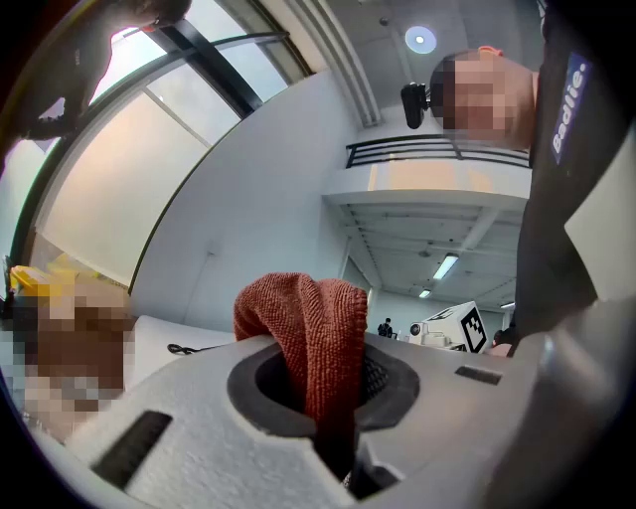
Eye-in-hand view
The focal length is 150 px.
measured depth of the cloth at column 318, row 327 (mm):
71
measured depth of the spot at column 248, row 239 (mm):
1055
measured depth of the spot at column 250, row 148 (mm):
935
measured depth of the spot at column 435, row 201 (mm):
1177
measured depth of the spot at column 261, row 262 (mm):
1174
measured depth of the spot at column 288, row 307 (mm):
80
